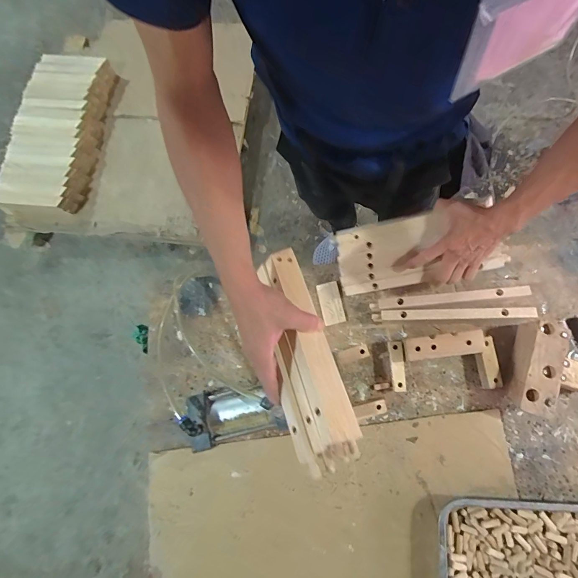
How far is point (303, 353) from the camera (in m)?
0.425
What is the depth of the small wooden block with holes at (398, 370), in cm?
64.8
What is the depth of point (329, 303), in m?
0.691
